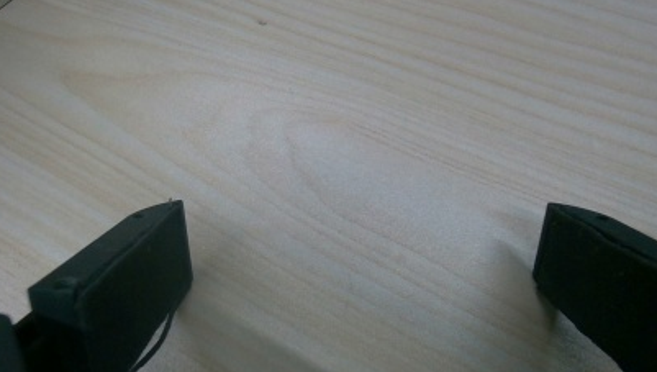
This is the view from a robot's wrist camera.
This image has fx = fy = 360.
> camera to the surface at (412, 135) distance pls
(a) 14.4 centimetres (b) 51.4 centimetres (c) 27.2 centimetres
a
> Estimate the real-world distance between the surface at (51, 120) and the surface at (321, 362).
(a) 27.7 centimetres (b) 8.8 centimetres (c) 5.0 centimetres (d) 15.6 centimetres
d
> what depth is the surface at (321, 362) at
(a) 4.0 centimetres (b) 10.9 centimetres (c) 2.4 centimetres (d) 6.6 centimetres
b
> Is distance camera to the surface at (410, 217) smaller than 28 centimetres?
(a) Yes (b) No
a
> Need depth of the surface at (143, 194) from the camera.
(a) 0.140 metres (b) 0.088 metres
a
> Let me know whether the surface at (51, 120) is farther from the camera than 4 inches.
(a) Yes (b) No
a
